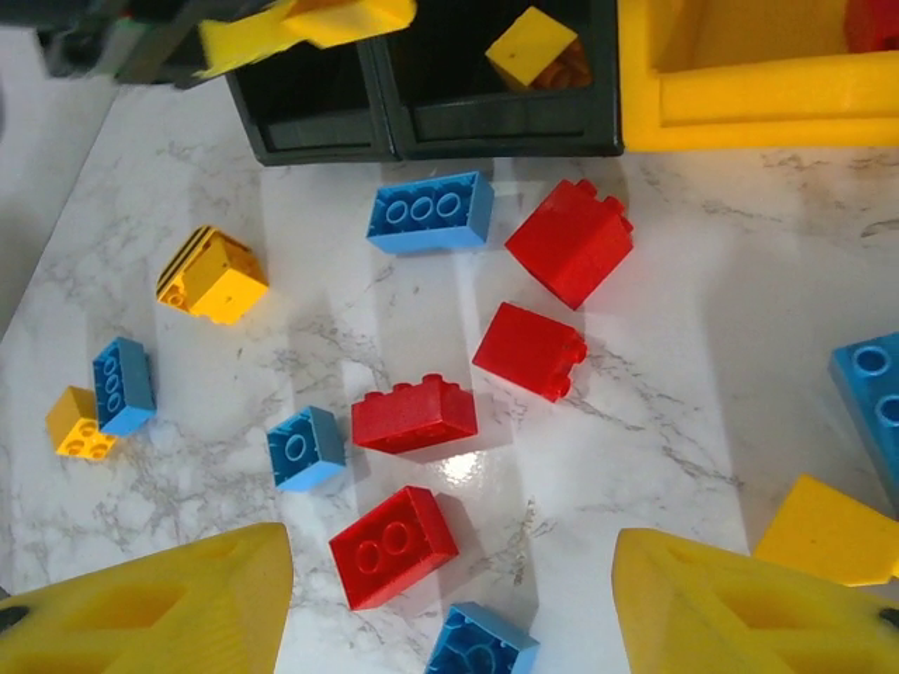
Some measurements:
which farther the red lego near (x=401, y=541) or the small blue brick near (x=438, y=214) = small blue brick
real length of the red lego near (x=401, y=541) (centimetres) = 5.2
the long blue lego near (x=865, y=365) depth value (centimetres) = 16.9
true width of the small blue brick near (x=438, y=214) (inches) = 1.5
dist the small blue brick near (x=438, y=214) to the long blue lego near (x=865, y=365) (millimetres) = 189
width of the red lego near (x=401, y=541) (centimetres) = 3.4
